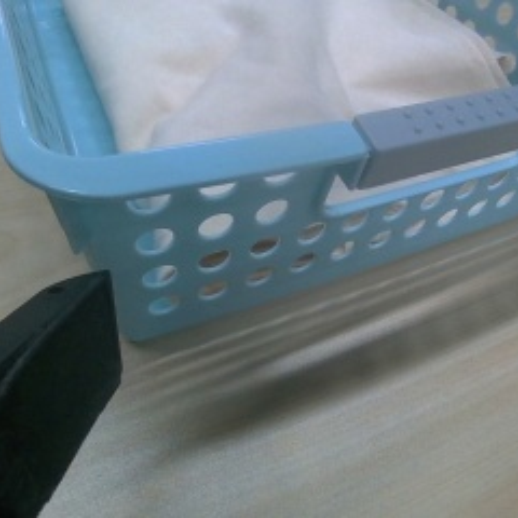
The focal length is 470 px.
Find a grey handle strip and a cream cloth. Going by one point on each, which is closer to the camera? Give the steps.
Grey handle strip: at (432, 134), depth ≈ 10.2 cm
Cream cloth: at (214, 70), depth ≈ 19.8 cm
Depths: 10.2 < 19.8
Closer to the camera: grey handle strip
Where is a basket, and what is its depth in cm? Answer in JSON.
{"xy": [201, 253], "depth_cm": 12.4}
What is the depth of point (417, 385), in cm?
15.8
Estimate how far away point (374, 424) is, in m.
0.148
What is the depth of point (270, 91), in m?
0.177
